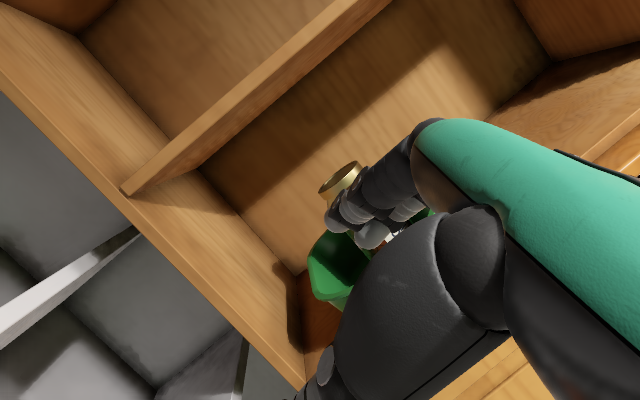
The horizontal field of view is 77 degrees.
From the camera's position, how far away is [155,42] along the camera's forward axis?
83.0 cm

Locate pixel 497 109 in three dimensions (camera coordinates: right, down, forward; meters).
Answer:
(0.409, -0.208, 0.922)

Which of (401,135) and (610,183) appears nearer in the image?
(610,183)

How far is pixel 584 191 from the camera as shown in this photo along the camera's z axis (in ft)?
0.26

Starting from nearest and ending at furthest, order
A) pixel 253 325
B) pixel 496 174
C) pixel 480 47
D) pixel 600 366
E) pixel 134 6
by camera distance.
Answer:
1. pixel 600 366
2. pixel 496 174
3. pixel 253 325
4. pixel 134 6
5. pixel 480 47

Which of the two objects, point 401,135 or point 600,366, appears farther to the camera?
point 401,135

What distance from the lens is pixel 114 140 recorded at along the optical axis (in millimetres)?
588

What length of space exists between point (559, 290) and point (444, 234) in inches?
1.18

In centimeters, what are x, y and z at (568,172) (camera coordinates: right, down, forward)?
(5.4, -0.6, 8.8)

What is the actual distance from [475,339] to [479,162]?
4.5 cm

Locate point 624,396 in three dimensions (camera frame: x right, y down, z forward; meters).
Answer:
(0.046, 0.030, 0.061)

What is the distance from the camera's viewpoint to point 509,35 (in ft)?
2.94

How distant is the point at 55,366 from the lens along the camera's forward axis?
29.35 inches

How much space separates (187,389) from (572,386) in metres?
0.85

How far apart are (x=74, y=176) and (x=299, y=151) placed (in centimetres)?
46.9

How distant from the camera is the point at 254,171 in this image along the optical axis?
89.4 cm

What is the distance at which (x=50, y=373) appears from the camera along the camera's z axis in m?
0.73

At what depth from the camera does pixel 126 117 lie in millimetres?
717

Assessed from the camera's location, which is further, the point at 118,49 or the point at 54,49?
the point at 118,49

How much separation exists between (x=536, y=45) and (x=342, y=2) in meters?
0.65

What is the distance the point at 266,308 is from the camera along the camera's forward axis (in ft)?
2.06

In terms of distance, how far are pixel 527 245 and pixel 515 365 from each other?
1.812 ft

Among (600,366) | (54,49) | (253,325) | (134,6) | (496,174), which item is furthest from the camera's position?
(134,6)
